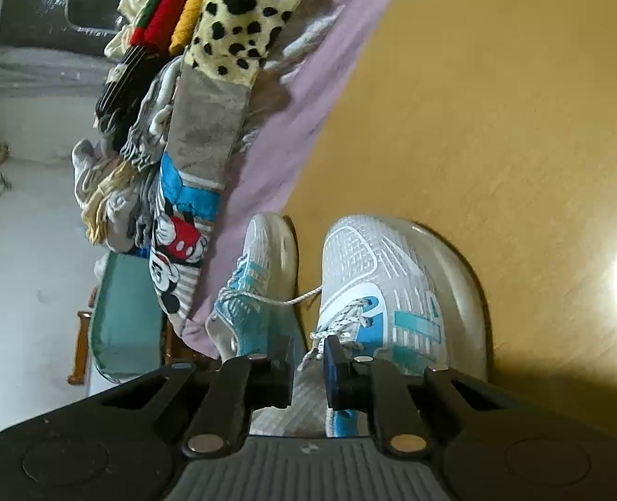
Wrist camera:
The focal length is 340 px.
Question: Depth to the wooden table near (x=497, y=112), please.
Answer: 0.193 m

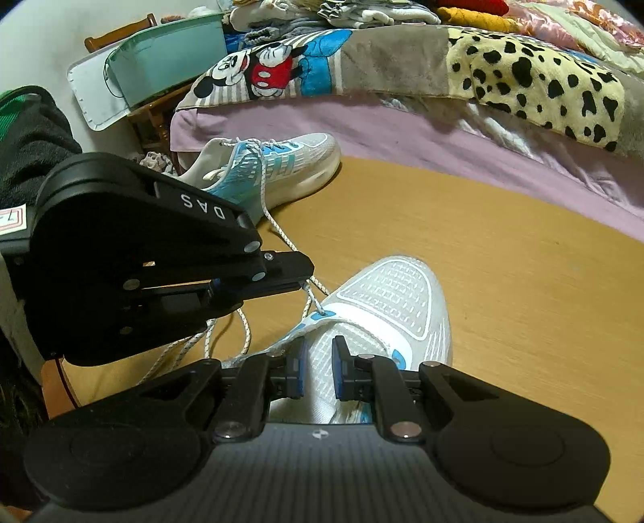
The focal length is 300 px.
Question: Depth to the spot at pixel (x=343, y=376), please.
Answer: 0.095 m

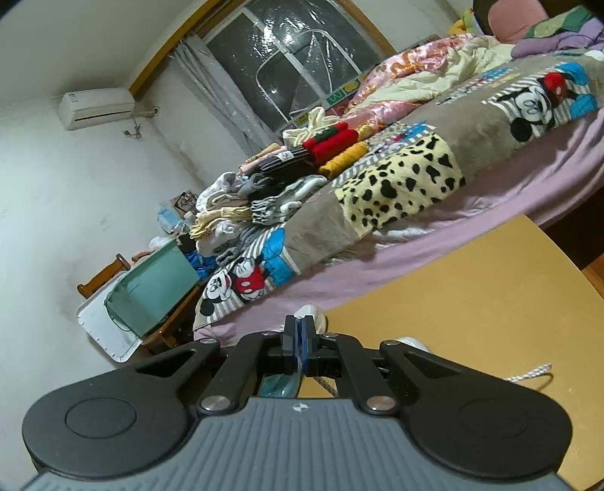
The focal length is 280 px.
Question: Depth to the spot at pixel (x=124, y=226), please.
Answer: 1.795 m

